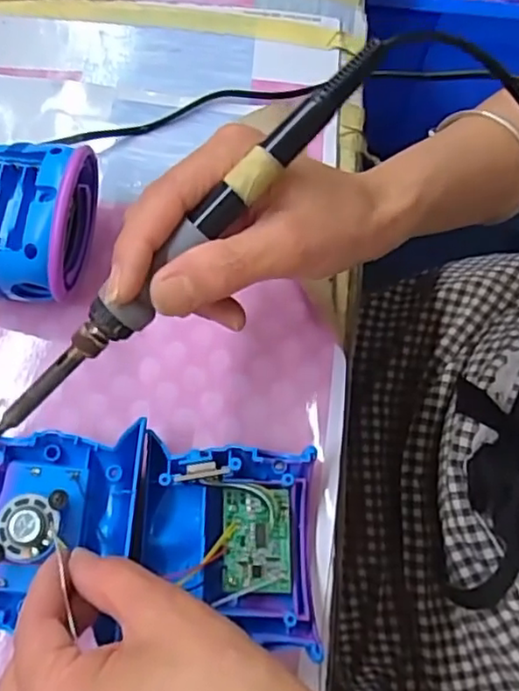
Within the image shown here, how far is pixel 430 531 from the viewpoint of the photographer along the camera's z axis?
1.565 ft

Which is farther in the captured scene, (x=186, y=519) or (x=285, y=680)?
(x=186, y=519)

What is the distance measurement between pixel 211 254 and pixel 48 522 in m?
0.140

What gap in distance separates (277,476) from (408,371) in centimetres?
24.7

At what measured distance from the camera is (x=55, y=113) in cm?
37.0

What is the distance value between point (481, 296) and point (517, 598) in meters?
0.216

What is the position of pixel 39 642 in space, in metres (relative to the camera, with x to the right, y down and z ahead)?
(-0.075, 0.098, 0.222)

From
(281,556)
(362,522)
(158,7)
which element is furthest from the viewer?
(362,522)

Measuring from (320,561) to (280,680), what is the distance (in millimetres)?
100

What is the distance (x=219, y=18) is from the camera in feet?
1.289

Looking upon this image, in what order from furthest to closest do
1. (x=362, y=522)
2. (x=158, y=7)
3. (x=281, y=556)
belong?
1. (x=362, y=522)
2. (x=158, y=7)
3. (x=281, y=556)

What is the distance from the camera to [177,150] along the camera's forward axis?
0.367m

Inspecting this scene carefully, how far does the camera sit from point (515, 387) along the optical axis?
42.8 centimetres

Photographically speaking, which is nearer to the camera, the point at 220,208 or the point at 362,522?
the point at 220,208

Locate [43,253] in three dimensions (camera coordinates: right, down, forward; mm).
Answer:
(-103, -45, 291)

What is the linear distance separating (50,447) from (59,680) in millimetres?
119

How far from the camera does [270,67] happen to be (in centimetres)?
38.2

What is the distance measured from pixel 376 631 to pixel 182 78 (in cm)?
40.8

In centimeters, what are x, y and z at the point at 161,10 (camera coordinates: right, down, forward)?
(-6.6, -22.3, 39.2)

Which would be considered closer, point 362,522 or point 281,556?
point 281,556

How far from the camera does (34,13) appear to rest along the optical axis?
1.274 feet

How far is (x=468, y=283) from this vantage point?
0.518 meters

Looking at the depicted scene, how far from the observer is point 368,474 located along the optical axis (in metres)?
0.511
